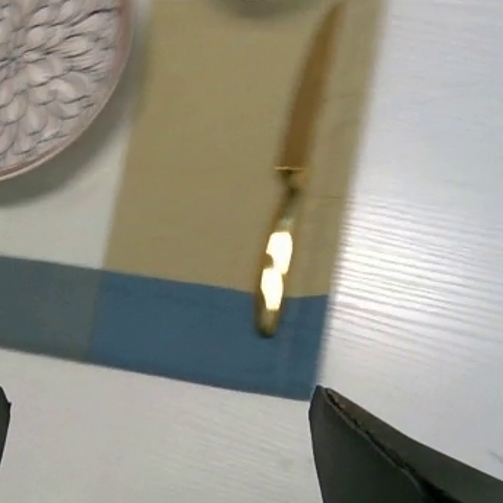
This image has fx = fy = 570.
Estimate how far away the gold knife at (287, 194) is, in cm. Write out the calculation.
Real span ≈ 20.4 cm
Edge pixels: (260, 331), (323, 17)
Span in the image = sqrt((323 - 260)^2 + (331 - 17)^2) = 320 px
Distance = focal length * real span / span in the image = 570 * 20.4 / 320 = 36.3 cm
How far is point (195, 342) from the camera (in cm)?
36.3
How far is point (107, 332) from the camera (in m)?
0.38
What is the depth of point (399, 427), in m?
0.33
